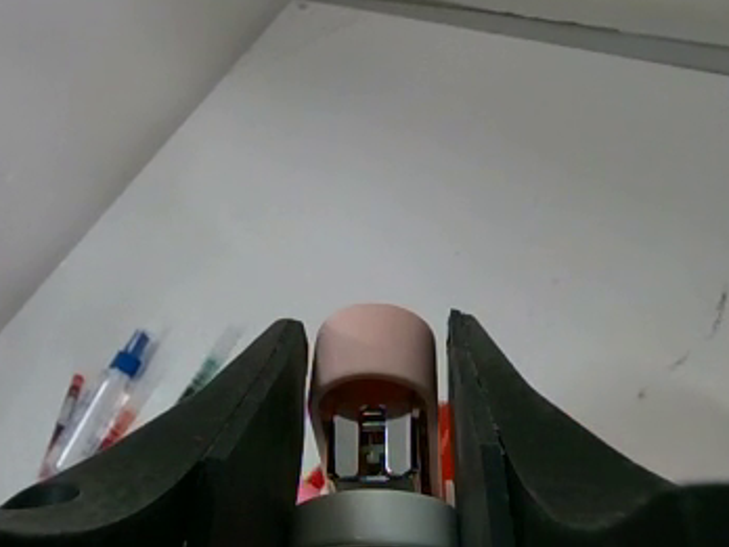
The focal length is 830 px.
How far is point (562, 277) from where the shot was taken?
434 mm

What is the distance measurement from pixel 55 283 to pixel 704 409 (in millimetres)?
873

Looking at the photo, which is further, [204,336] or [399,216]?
[204,336]

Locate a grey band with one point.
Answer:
(373, 522)

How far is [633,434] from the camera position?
35.1cm

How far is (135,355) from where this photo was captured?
70.5 cm

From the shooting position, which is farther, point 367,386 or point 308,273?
point 308,273

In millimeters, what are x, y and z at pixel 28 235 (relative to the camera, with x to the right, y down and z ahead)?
(-429, -49, 1077)

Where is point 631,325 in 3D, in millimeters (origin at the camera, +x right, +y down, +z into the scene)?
(125, 24, 384)

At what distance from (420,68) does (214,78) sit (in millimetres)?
478

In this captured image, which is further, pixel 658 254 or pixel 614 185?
pixel 614 185

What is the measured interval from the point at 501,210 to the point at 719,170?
140 mm

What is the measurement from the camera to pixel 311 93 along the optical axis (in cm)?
82.8

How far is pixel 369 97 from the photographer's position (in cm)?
72.7

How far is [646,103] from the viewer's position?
18.43 inches

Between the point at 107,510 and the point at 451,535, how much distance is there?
0.180ft

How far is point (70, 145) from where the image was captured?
1058 millimetres

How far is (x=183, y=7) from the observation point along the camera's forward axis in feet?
3.458
